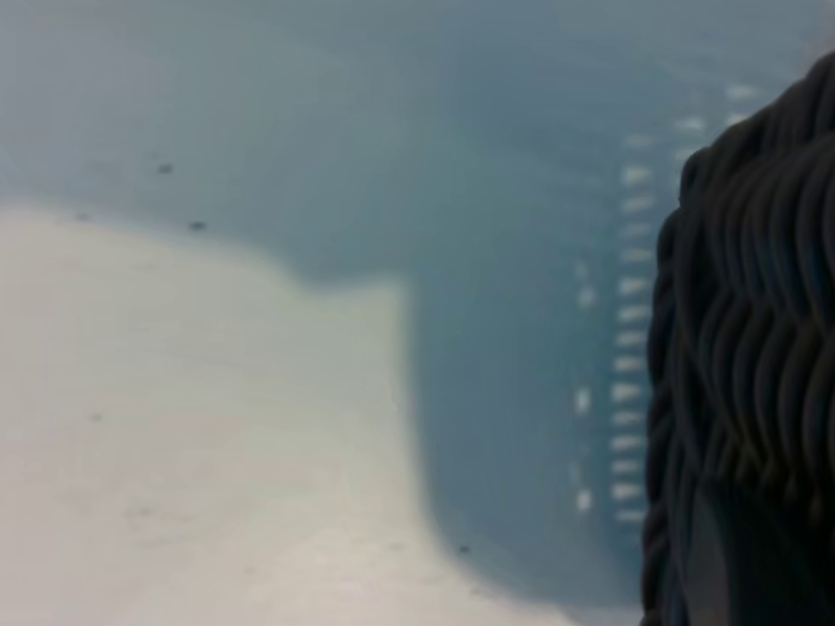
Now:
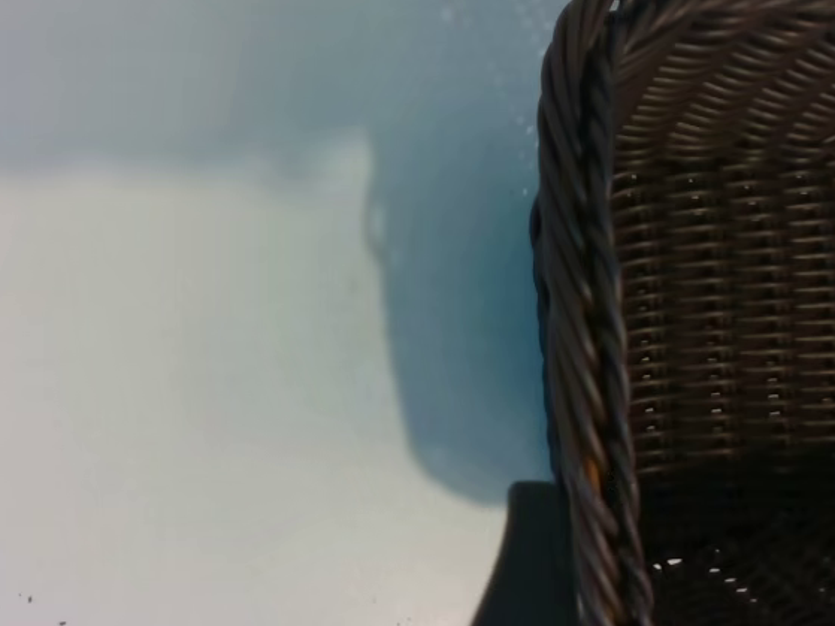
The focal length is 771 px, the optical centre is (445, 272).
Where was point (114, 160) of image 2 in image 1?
out of view
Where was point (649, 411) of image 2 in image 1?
out of view
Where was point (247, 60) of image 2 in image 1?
out of view
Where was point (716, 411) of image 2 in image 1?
out of view
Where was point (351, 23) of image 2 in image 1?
out of view
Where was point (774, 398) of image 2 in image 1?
out of view
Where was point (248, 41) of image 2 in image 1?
out of view
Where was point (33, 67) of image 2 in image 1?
out of view
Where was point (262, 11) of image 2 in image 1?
out of view
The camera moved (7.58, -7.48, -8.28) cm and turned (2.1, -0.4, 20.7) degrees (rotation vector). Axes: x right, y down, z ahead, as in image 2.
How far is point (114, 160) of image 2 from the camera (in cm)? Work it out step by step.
Same point in image 1: out of view, so can't triangulate
Estimated depth ≈ 28.5 cm
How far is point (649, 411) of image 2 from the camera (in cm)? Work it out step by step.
Same point in image 1: out of view, so can't triangulate
Estimated depth ≈ 32.0 cm
